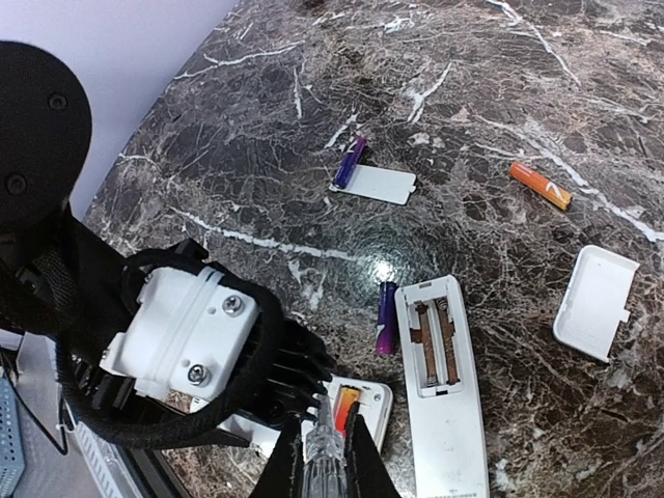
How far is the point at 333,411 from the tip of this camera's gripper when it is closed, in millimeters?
103

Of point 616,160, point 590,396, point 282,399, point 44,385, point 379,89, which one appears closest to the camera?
point 282,399

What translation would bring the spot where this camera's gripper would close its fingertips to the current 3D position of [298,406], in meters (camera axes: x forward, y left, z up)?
(0.007, 0.008, 0.005)

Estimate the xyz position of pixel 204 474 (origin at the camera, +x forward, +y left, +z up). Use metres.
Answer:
(0.227, 0.091, -0.174)

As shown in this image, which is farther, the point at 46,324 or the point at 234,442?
the point at 234,442

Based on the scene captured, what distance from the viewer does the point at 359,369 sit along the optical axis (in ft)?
0.672

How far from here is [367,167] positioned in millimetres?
254

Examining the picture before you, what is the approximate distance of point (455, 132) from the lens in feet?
0.753

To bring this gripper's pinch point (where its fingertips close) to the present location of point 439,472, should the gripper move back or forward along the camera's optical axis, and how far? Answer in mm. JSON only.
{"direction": "forward", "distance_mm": 49}

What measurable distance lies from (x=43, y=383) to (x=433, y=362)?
1.887 feet

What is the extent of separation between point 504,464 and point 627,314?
10.1 cm

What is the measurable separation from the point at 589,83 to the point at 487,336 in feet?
0.648

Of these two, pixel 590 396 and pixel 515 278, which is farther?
pixel 515 278

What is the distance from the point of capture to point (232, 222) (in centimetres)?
30.6

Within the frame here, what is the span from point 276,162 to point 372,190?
0.105 meters

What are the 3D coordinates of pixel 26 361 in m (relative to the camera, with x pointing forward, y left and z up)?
(0.479, 0.550, -0.208)

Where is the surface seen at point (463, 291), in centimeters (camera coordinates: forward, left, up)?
(19.2, -8.1, -2.4)

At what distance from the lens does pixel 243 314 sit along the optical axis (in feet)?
0.357

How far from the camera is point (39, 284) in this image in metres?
0.105

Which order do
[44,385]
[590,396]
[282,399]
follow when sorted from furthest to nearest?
[44,385]
[590,396]
[282,399]

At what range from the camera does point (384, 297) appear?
20.0cm

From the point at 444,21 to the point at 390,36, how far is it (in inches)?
2.19

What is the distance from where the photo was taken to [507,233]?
0.620 feet

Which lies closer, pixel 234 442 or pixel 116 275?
pixel 116 275

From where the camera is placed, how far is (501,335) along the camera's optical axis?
172mm

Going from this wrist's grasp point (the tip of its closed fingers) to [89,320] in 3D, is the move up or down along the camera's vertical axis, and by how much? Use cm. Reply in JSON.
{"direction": "up", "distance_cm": 2.2}

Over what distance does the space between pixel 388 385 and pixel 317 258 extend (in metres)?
0.100
